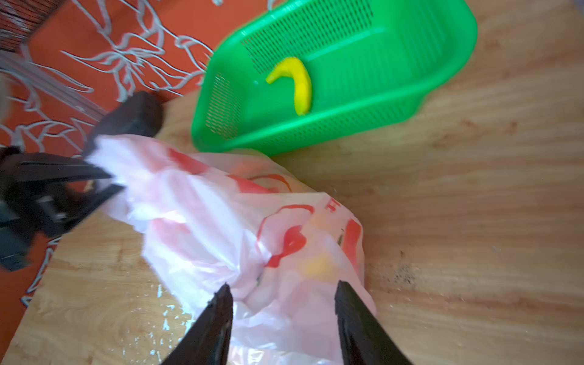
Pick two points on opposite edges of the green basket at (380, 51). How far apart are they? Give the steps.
Physical span ≈ 38.6 cm
Edges: (199, 98), (477, 27)
Span in the image = √((477 − 199)² + (98 − 27)²) = 287 px
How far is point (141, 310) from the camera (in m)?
0.369
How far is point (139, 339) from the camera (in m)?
0.345
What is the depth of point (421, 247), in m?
0.228
